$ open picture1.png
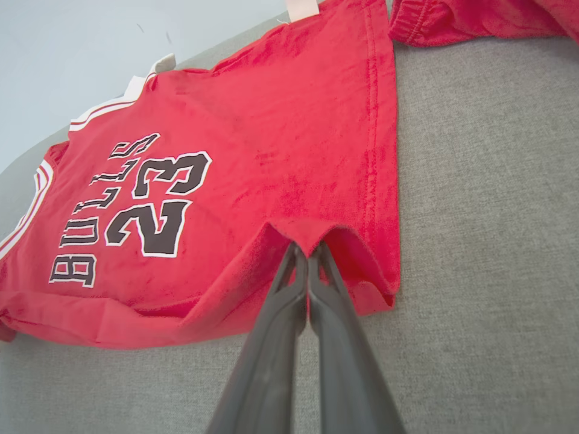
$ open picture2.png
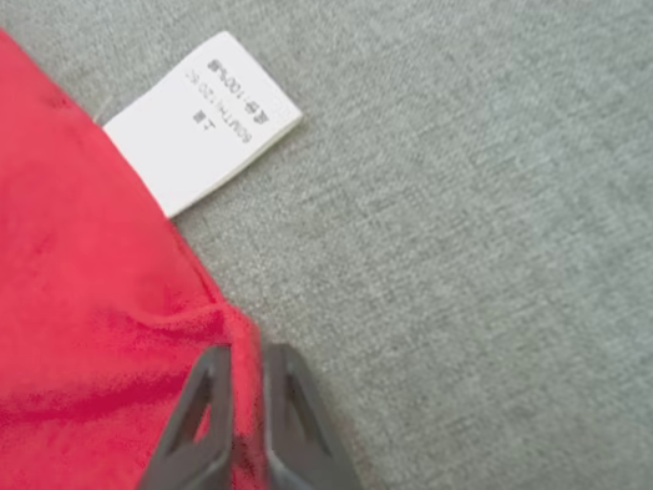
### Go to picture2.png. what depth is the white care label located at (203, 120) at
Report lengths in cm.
12.4cm

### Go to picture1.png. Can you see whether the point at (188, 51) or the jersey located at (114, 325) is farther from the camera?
the point at (188, 51)

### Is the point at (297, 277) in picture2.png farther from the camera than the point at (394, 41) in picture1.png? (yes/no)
no

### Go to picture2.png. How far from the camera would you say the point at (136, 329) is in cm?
10.6cm

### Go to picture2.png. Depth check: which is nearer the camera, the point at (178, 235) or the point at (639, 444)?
the point at (639, 444)

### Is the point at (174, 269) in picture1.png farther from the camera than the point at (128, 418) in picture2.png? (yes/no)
yes

